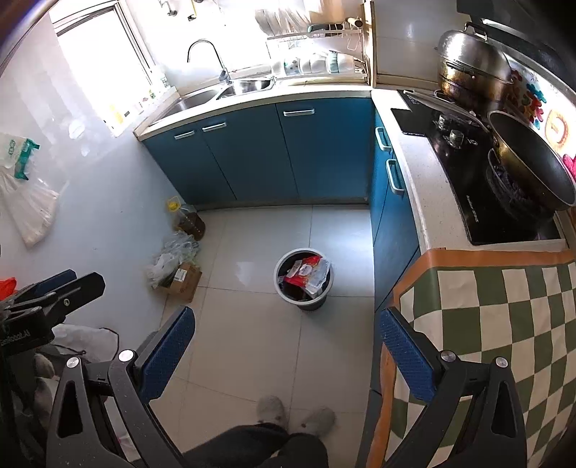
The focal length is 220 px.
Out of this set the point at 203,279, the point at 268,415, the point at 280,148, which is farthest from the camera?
the point at 203,279

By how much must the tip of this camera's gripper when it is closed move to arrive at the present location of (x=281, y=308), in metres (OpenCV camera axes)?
(-0.035, 0.288, 0.957)

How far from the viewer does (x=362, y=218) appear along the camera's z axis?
124.5cm

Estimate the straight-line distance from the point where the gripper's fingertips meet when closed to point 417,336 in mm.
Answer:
75

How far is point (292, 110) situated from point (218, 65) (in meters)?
0.71

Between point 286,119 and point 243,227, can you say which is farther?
point 243,227

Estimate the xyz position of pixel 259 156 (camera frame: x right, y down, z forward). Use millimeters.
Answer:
(-145, -442, 1055)

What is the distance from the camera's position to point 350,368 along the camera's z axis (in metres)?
0.87

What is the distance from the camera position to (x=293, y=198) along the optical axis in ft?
4.34

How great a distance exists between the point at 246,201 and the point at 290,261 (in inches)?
24.41

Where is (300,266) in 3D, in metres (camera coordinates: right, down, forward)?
(0.055, 0.096, 0.948)

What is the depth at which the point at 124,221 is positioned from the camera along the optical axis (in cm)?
91.7

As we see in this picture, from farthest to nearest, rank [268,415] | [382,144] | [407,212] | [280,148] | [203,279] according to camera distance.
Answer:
[203,279]
[280,148]
[268,415]
[382,144]
[407,212]

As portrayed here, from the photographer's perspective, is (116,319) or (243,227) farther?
(243,227)

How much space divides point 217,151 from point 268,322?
914 millimetres

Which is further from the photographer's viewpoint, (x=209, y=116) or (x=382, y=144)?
(x=209, y=116)

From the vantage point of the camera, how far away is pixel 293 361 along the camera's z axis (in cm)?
93.8

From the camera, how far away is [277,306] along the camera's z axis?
43.18 inches

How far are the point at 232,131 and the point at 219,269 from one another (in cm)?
78.4

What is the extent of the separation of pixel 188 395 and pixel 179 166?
1.31 m

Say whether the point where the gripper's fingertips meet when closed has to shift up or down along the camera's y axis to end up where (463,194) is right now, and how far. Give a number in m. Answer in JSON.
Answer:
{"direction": "up", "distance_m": 0.142}

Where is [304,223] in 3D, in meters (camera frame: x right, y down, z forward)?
(0.100, -0.125, 1.322)

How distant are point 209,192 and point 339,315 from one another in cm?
106.3

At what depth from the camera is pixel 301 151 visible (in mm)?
999

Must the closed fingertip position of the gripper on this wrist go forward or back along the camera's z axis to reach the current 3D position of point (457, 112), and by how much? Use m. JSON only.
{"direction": "forward", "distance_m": 0.159}

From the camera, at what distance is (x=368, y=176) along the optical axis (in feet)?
3.52

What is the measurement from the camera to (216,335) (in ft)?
3.51
